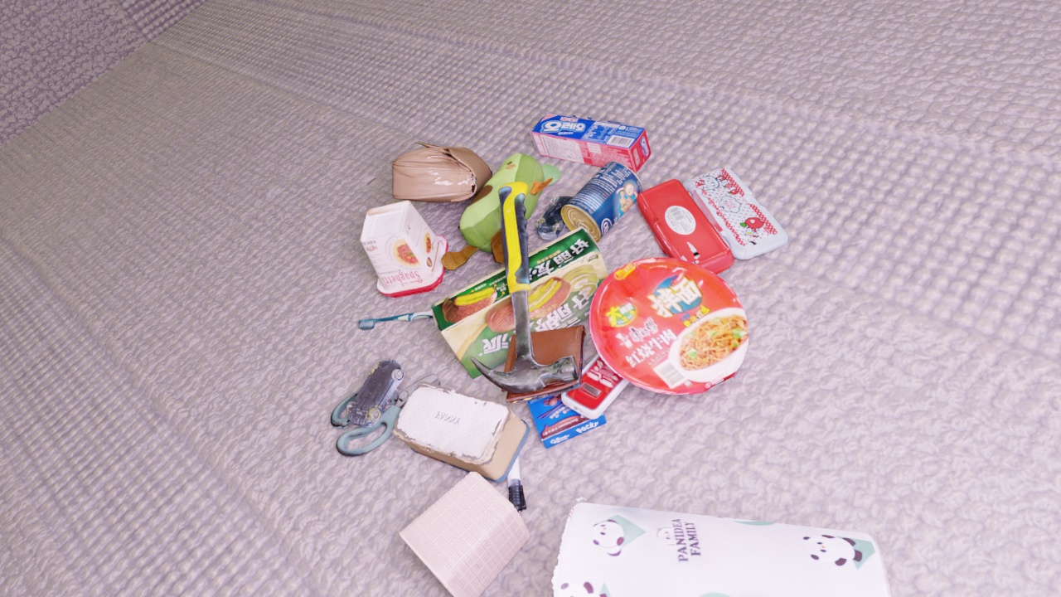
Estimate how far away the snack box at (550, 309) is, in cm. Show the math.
Opposite edges: (447, 345), (604, 262)
True size parallel to the image plane ≈ 24.4 cm
Size in pixels = √((604 - 447)² + (345 - 262)²) = 178 px
Focal length ≈ 760 px
Distance from the camera = focal length · true size / size in pixels = 760 · 24.4 / 178 = 104.2 cm
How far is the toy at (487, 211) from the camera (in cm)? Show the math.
Opposite edges: (532, 156), (454, 269)
True size parallel to the image plane ≈ 21.9 cm
Size in pixels = √((532 - 454)² + (269 - 156)²) = 137 px
Distance from the camera = focal length · true size / size in pixels = 760 · 21.9 / 137 = 121.5 cm
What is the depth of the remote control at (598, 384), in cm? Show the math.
Opposite edges: (611, 369), (575, 411)
True size parallel to the image plane ≈ 7.0 cm
Size in pixels = √((611 - 575)² + (411 - 369)²) = 55 px
Distance from the camera = focal length · true size / size in pixels = 760 · 7.0 / 55 = 96.7 cm
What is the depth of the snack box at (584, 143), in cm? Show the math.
Opposite edges: (531, 134), (651, 150)
True size parallel to the image plane ≈ 20.4 cm
Size in pixels = √((651 - 531)² + (150 - 134)²) = 121 px
Distance from the camera = focal length · true size / size in pixels = 760 · 20.4 / 121 = 128.1 cm
